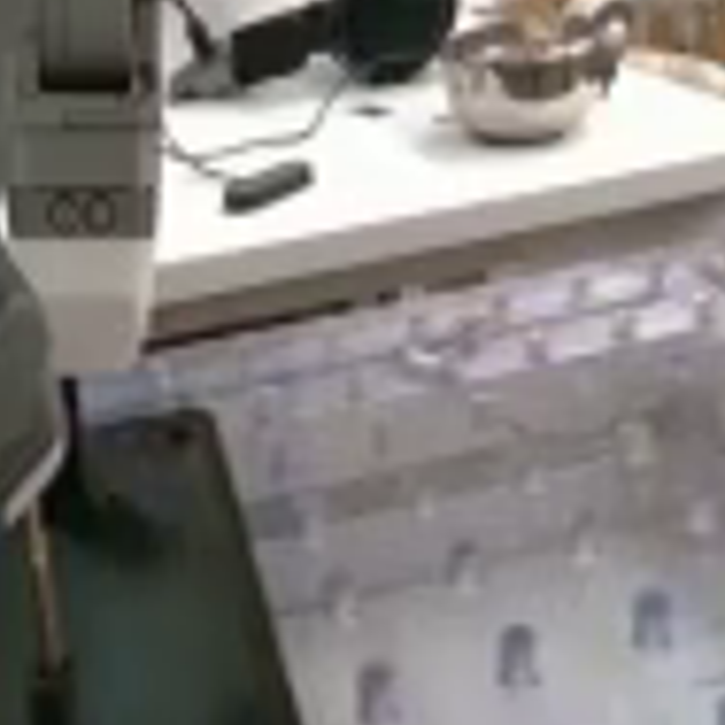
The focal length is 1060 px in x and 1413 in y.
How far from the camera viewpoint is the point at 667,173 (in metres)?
0.651

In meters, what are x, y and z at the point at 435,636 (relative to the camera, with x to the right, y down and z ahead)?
(0.012, 0.035, 0.192)

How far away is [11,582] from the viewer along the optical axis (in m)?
0.194

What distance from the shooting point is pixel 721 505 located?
0.720 feet

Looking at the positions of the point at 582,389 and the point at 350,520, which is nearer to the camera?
the point at 350,520

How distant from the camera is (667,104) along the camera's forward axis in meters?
0.757

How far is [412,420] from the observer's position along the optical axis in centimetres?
25.7

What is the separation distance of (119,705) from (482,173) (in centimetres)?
52.5

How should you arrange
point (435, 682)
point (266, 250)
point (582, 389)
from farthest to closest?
point (266, 250) > point (582, 389) > point (435, 682)

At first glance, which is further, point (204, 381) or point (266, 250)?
point (266, 250)

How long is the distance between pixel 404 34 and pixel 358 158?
19.7 cm

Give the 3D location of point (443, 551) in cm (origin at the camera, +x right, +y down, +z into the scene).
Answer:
(1.5, 2.7, 21.3)

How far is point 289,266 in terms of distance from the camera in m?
0.597

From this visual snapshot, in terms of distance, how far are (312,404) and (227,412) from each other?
2.1cm

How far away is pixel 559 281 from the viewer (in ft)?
1.045

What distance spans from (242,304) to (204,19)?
0.430 m

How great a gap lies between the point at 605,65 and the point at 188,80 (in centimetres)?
37.9

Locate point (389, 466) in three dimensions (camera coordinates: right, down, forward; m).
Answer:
(0.005, 0.017, 0.240)

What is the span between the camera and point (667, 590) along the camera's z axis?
0.199 m

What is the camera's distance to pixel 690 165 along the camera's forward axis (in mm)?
655

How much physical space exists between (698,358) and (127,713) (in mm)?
166

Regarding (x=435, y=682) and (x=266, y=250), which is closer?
(x=435, y=682)

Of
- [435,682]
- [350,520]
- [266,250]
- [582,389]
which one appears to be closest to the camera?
[435,682]
